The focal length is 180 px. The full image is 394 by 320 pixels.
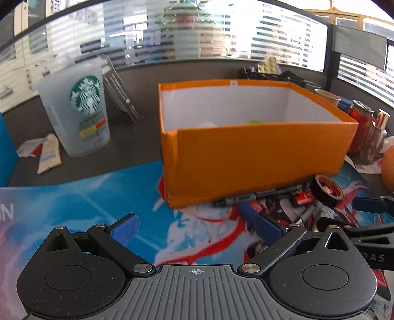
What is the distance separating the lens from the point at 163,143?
16.3 cm

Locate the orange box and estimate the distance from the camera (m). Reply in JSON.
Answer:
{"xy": [256, 157], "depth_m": 0.188}

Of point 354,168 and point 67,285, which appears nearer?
point 67,285

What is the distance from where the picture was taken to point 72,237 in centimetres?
7.2

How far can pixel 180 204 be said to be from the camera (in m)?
0.214

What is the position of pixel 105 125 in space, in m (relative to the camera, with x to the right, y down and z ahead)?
(-0.189, -0.090, 0.335)

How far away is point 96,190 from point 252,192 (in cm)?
22.0

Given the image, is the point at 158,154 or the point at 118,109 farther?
the point at 118,109

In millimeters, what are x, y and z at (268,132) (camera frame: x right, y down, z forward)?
(70, -37, 171)

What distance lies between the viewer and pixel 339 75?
47.2 centimetres

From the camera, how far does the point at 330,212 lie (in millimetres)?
191

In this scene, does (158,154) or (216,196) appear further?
(158,154)

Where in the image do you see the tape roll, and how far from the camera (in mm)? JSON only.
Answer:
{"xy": [326, 191], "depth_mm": 199}

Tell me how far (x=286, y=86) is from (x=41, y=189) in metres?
0.525

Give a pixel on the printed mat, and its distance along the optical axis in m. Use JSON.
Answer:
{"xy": [98, 197], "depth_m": 0.232}

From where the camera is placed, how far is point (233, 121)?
0.377m

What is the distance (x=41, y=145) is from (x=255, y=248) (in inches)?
21.40

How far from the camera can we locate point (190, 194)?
205mm

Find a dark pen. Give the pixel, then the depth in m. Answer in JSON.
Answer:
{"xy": [256, 197], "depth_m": 0.220}

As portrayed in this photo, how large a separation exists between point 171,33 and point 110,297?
19.88 inches

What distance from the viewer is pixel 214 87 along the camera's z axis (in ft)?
1.048
